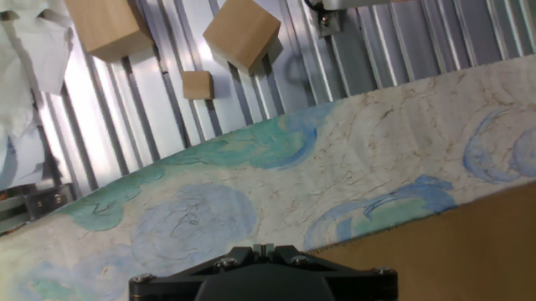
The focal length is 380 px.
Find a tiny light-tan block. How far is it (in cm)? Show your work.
Position in the image: (198, 84)
Edge pixels: (183, 85), (213, 85)
Size in the image = 213 - 183 = 30 px
True size ≈ 3.2 cm
Distance from the camera = focal length · true size / size in the image = 380 · 3.2 / 30 = 40.5 cm
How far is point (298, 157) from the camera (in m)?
0.46
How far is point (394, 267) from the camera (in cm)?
45.8
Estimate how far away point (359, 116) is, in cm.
45.7
